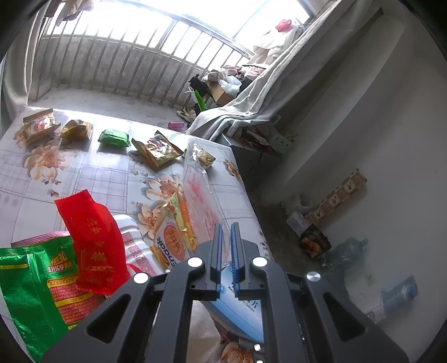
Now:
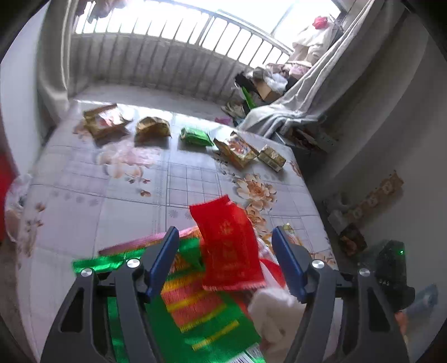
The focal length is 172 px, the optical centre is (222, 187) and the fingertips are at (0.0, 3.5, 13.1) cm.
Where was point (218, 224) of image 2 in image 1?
[85, 222]
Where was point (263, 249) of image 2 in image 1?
[139, 254]
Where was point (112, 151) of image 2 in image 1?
[37, 155]
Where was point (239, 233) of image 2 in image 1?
[106, 234]
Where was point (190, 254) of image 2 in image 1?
[69, 253]
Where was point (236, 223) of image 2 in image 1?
[103, 222]
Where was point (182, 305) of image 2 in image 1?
[68, 302]
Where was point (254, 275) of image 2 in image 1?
[121, 280]
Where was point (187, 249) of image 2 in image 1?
[67, 248]
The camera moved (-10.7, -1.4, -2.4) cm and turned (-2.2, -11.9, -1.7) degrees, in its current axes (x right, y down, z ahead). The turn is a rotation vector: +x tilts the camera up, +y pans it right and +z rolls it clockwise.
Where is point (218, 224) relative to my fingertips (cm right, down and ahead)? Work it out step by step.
Same point in image 1: (85, 222)
Lens distortion: too large to triangulate
Depth by eye ≈ 18.1 cm
Right of the camera = (x - centre x) × depth / focal length = (218 - 222) × 18.1 / 172 = -0.4 cm
Down from the camera = (y - centre y) × depth / focal length = (224 - 187) × 18.1 / 172 = 3.9 cm
From the fingertips = (right, down, depth) - fingertips = (-0.4, 3.9, 18.1) - (0.0, 3.5, 13.1) = (-0.4, 0.4, 5.0) cm
Between the fingers? no
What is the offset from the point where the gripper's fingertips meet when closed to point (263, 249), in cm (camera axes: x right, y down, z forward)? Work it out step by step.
Same point in image 1: (139, 254)
Lens distortion: too large to triangulate
Depth by eye ≈ 19.9 cm
Right of the camera ≈ 5.1 cm
Down from the camera ≈ 7.7 cm
From the fingertips = (right, down, depth) - fingertips = (5.1, 7.7, 19.9) - (0.0, 3.5, 13.1) = (5.1, 4.2, 6.8) cm
Between the fingers? no
